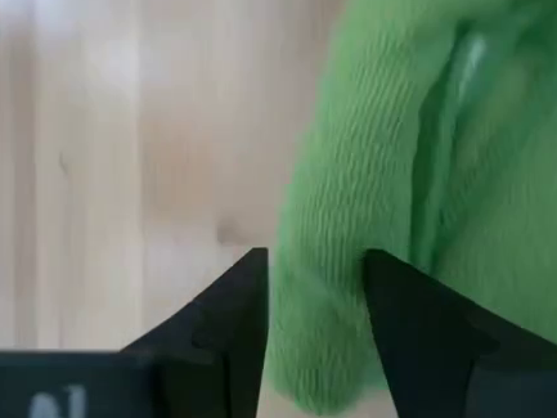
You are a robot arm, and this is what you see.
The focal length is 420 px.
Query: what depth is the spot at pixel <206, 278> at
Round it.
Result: 7 in
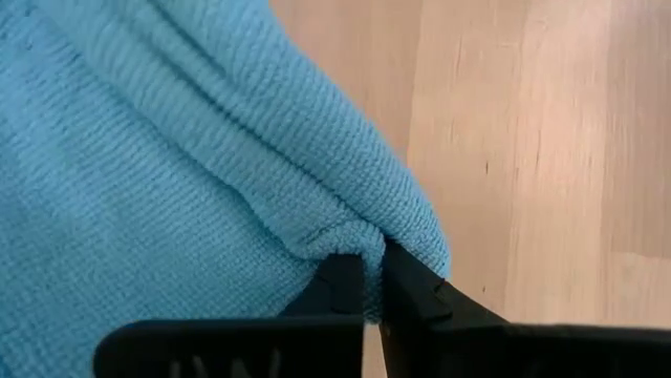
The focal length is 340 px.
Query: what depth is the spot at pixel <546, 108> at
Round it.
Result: 5 in
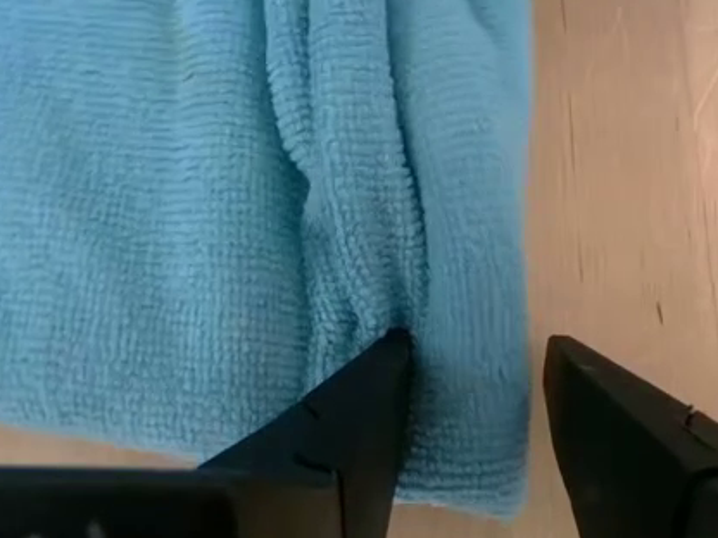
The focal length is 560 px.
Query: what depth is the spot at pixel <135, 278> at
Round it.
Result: 5 in
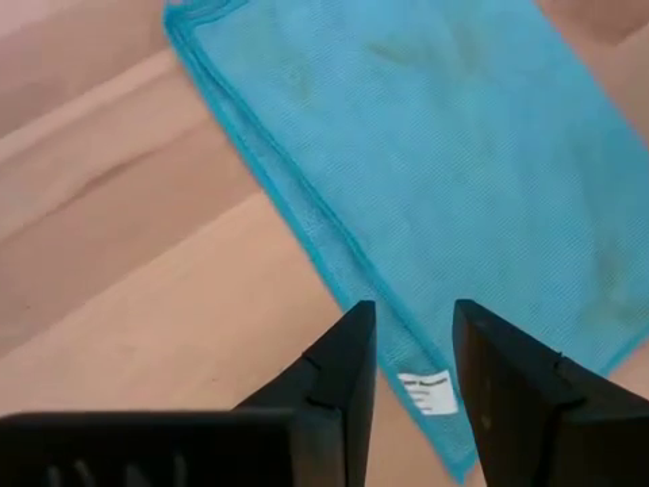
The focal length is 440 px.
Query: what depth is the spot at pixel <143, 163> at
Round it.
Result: 9 in
